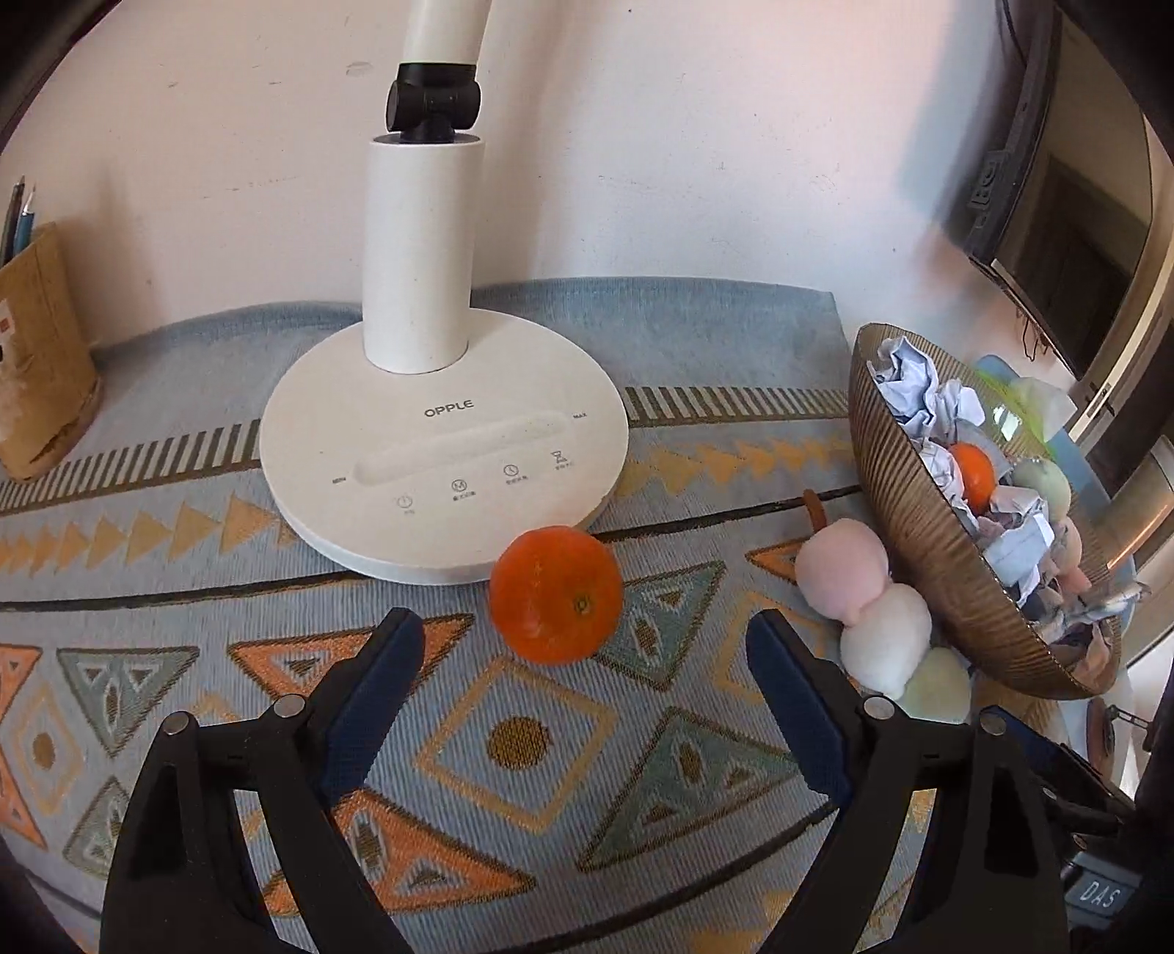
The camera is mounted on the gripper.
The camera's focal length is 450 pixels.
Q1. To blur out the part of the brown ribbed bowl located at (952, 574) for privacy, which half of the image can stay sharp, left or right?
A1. left

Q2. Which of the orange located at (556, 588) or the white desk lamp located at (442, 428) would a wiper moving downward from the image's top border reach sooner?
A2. the white desk lamp

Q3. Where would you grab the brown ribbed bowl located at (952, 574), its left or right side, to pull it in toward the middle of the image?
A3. left

